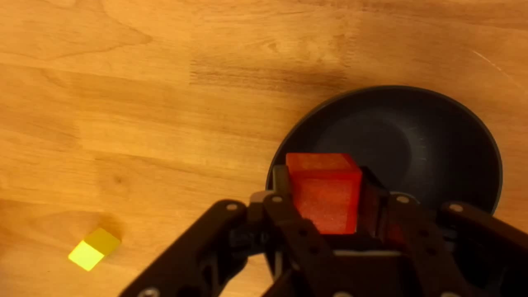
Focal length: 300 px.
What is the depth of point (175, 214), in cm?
33.3
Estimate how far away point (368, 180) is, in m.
0.147
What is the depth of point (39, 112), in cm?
29.6
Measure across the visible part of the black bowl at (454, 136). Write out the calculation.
Real size ≈ 14.2 cm
Edges: (291, 131), (500, 157)
Size in the image = √((500 − 291)² + (157 − 131)²) = 211 px
